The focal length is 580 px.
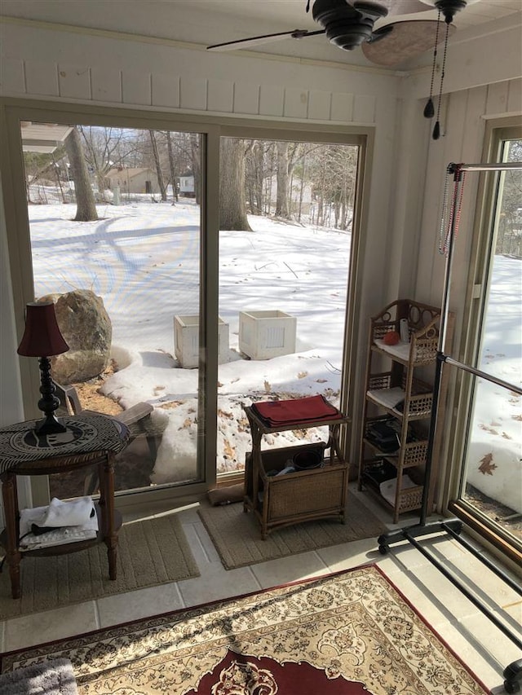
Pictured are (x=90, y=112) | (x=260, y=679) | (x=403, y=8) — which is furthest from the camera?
(x=90, y=112)

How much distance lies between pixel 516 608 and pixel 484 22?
280cm

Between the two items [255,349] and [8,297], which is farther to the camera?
[255,349]

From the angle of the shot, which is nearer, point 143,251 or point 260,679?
point 260,679

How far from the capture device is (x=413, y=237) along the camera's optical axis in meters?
3.53

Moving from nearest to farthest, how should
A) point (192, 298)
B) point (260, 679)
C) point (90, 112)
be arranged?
point (260, 679) < point (90, 112) < point (192, 298)

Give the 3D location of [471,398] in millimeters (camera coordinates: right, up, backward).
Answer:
(1198, -292, -3299)

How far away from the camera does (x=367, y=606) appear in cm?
273

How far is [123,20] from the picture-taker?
2.74 m

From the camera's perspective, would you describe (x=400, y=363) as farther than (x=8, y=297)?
Yes

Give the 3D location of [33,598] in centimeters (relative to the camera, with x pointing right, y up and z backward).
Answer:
(-107, -118, -273)

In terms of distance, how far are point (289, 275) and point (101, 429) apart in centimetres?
144

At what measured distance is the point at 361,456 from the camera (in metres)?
3.73

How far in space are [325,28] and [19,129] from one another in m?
1.81

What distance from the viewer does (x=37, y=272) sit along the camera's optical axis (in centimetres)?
296

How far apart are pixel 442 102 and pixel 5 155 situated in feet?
7.55

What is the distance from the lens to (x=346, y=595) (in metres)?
2.80

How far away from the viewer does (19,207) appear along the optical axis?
2818mm

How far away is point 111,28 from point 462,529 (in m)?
3.24

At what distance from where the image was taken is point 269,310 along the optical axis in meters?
3.52

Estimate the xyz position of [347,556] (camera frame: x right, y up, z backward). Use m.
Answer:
(0.46, -1.12, -3.10)

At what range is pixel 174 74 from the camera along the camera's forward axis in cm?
289

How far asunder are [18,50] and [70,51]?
8.9 inches
